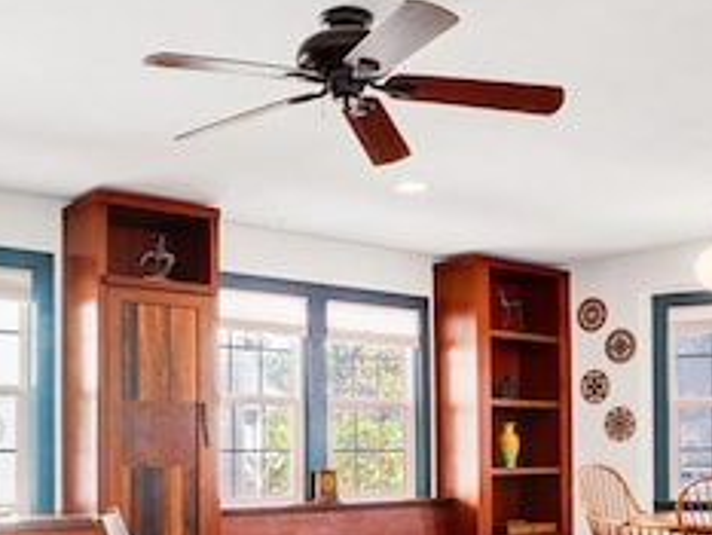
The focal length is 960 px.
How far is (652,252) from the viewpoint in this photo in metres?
7.40

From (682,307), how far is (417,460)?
222 centimetres

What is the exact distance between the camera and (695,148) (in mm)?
4969

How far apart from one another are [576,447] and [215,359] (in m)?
3.36

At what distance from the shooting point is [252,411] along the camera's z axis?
20.9 ft

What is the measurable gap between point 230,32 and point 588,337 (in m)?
4.98

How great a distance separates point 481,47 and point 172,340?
262 centimetres

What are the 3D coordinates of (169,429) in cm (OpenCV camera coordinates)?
(-107, 93, 534)

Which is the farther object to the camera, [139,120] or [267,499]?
[267,499]

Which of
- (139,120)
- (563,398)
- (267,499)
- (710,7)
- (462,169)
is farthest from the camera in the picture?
(563,398)

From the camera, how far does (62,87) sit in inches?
153

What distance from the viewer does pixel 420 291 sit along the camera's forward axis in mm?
7440

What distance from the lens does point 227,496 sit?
6.12 meters

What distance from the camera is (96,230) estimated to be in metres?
5.34

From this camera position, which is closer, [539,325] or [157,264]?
[157,264]

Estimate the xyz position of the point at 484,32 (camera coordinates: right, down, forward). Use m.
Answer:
(0.43, -0.79, 3.53)

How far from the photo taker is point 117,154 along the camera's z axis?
15.7ft

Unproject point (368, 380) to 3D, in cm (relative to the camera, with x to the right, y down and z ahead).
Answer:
(8, 85, 704)

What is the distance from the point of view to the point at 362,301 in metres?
7.05

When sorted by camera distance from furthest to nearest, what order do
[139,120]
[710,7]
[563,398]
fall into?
[563,398] > [139,120] > [710,7]

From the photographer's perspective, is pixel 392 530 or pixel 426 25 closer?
pixel 426 25

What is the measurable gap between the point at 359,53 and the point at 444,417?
4671mm

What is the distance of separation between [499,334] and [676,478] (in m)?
1.66
